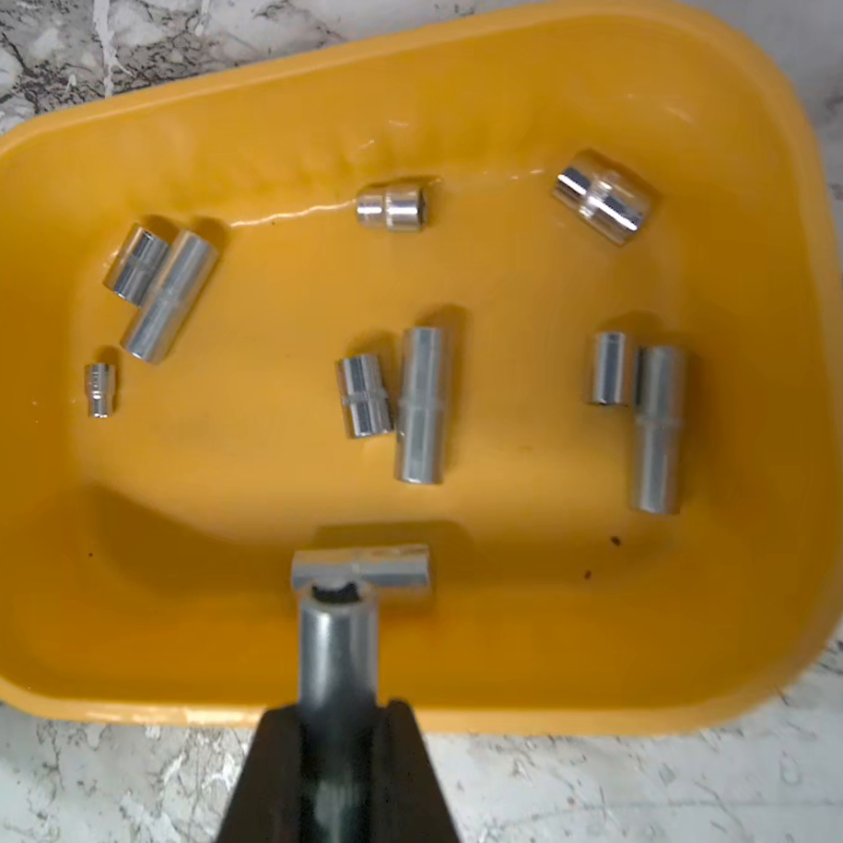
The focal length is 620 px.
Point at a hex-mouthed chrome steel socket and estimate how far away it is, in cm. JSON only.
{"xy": [193, 255], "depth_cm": 22.6}
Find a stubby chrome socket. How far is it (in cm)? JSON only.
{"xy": [598, 190], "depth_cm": 19.5}
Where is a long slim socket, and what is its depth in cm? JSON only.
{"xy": [426, 339], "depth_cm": 20.3}
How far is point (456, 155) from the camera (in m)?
0.210
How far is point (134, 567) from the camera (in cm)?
23.5
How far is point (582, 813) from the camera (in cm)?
19.8
